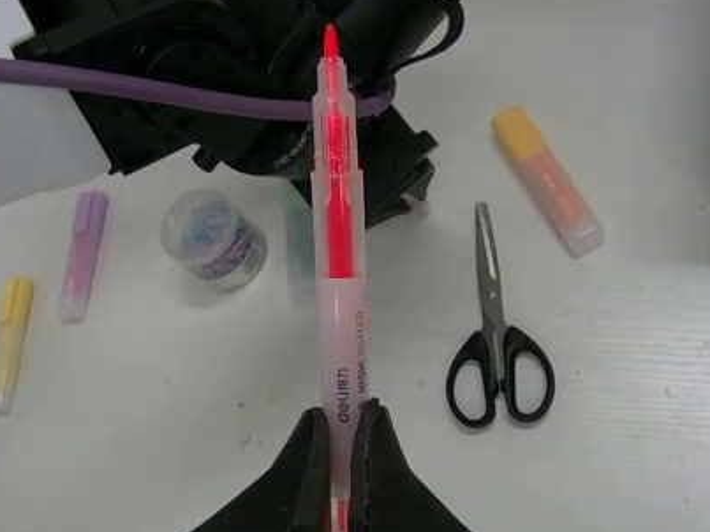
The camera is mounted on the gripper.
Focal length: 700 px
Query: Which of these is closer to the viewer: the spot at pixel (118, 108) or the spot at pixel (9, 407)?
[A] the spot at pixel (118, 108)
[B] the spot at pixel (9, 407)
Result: [A]
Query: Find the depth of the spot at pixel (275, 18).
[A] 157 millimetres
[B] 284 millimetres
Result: [B]
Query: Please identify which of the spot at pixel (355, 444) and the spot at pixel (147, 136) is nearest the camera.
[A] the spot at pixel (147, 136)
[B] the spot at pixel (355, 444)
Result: [B]
